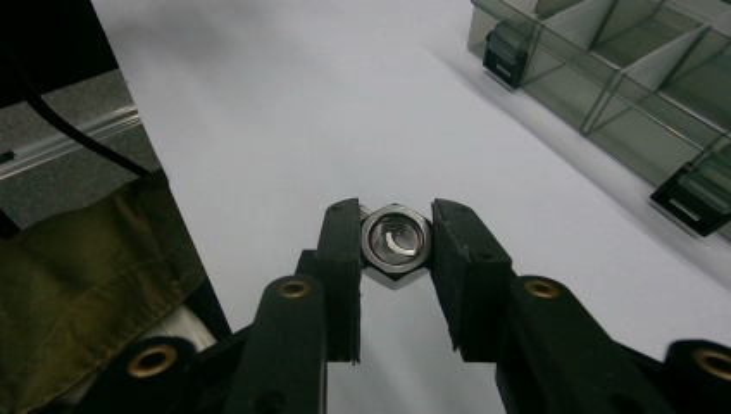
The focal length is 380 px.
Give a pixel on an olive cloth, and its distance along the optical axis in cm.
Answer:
(78, 292), 17.9 cm

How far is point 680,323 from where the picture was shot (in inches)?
5.88

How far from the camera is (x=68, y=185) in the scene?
3.267ft

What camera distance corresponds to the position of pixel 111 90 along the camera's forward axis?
3.802 feet

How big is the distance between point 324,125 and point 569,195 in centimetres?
13.6

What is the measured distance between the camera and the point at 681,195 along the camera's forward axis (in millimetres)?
164

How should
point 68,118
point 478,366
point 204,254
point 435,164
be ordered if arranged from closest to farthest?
1. point 478,366
2. point 204,254
3. point 435,164
4. point 68,118

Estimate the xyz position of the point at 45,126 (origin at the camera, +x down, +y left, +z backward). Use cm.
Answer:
(-23.8, 93.6, -109.1)

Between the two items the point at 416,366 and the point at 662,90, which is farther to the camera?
the point at 662,90

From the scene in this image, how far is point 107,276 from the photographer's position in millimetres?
192

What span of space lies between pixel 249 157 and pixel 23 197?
3.729ft

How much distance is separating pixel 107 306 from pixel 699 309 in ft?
0.858

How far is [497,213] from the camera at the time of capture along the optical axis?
181 mm

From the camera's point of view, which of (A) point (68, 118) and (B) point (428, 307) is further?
(A) point (68, 118)

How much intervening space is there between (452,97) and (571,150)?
0.239ft

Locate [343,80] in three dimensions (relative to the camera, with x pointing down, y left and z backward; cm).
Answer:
(-8.1, 1.3, -23.8)

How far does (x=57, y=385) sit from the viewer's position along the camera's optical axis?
0.522ft

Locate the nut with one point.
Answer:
(395, 242)

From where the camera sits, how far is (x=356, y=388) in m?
0.142
